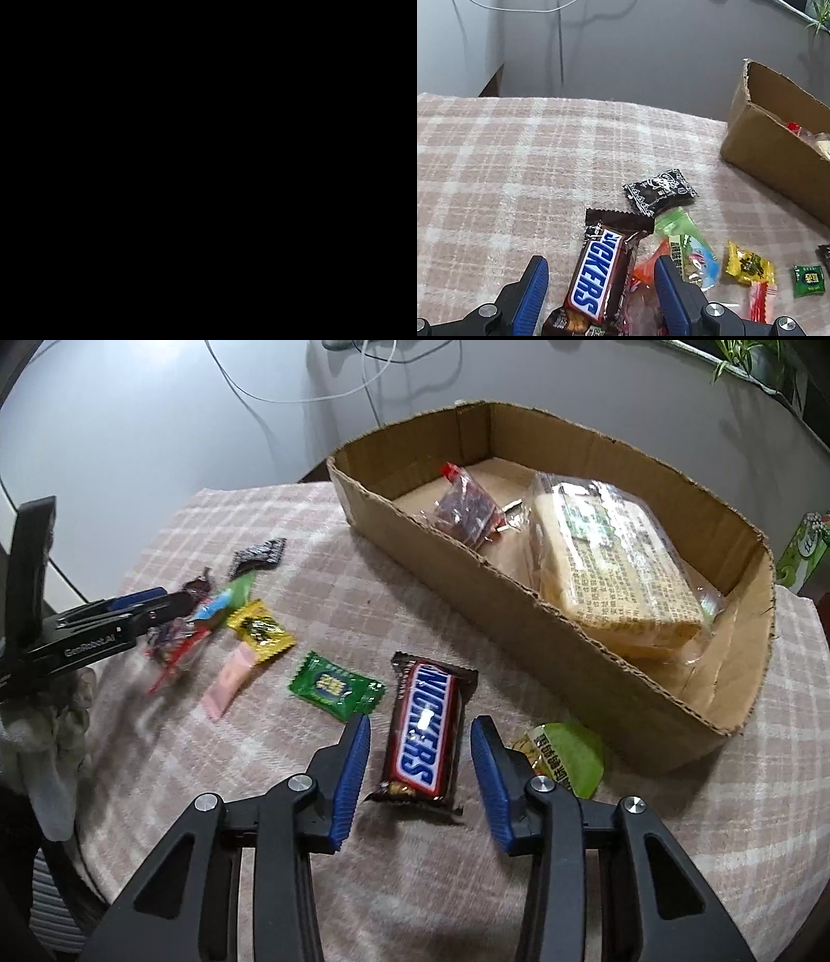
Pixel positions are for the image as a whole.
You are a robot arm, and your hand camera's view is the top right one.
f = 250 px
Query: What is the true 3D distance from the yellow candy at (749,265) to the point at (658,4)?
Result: Just about 56.0 cm.
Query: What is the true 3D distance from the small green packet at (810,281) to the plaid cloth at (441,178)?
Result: Just about 28.6 cm.
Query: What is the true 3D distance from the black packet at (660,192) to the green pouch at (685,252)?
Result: Just about 4.6 cm.
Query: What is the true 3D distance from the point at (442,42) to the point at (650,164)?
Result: Just about 34.0 cm.
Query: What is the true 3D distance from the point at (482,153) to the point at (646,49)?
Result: Just about 51.7 cm.
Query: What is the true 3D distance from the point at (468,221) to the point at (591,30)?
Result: Just about 53.5 cm.
